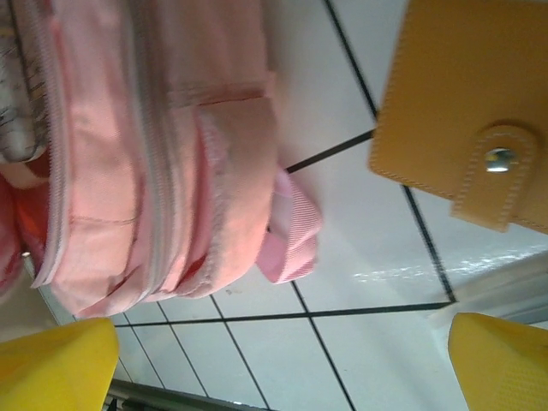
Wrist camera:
In the plane at right angles to the fingers, the tool must move to align with the orange-brown book seen at (462,111) by 7 cm to the right and 5 cm up.
The along-axis distance from the fingertips to the orange-brown book seen at (462,111) works out to 7 cm.
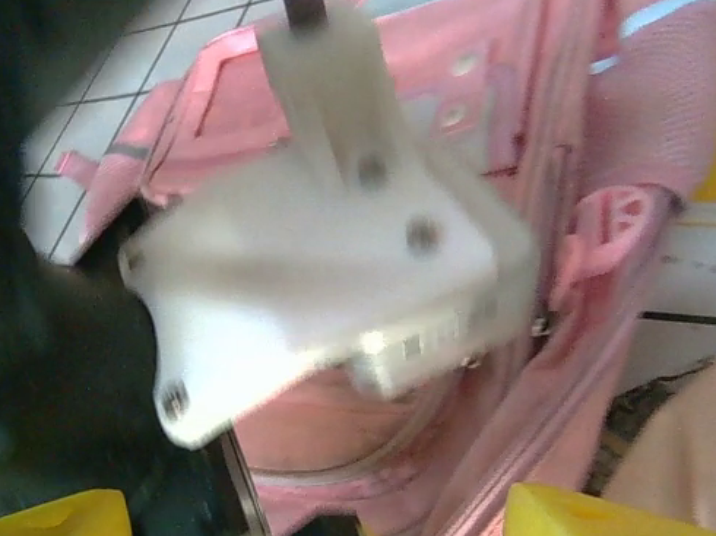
The along-axis distance from the fingertips to the beige-pink pencil case seen at (710,446) works out to 7 cm.
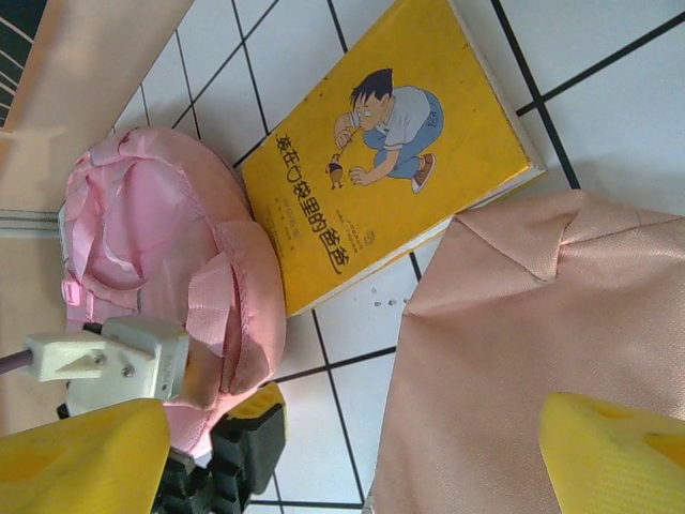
The along-axis distance from the fingertips to the pencil case seen at (534,322) works out to 8 cm.
